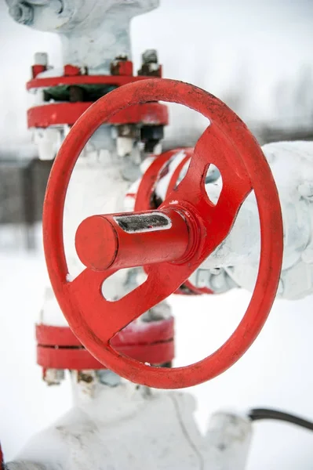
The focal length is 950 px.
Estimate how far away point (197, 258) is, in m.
1.084
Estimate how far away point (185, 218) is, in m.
1.079
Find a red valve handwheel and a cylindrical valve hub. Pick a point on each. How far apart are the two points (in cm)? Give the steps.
Red valve handwheel: pixel (180, 205), depth ≈ 110.1 cm
Cylindrical valve hub: pixel (133, 239), depth ≈ 101.4 cm
Gap in the image plane ≈ 6.5 cm
Depth gap = 110.1 - 101.4 = 8.7 cm
Distance = √(gap in the image plane² + depth gap²) = √(6.5² + 8.7²) = 10.9 cm
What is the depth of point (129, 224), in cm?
102.2
